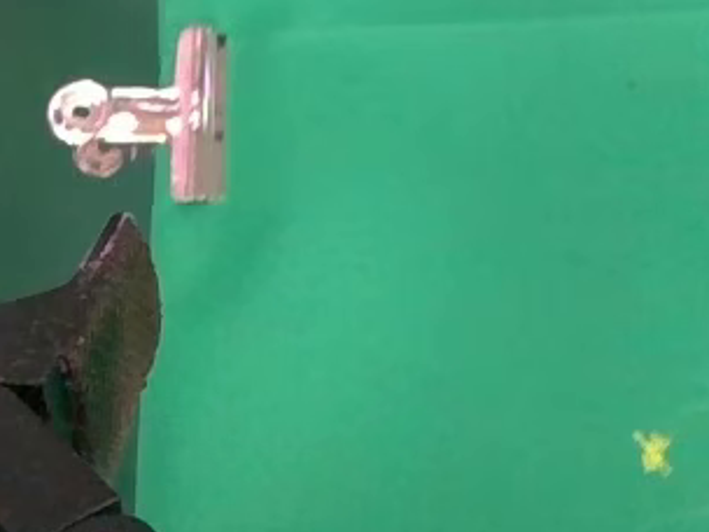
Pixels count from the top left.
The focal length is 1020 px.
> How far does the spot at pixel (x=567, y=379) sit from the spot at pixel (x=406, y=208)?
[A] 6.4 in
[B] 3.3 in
B
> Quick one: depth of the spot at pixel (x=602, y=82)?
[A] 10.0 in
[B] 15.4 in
B
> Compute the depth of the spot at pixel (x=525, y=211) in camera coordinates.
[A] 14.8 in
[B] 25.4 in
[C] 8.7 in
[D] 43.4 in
A
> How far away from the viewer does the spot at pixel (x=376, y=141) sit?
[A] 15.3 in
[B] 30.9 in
A
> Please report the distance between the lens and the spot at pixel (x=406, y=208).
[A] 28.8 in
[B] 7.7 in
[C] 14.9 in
C
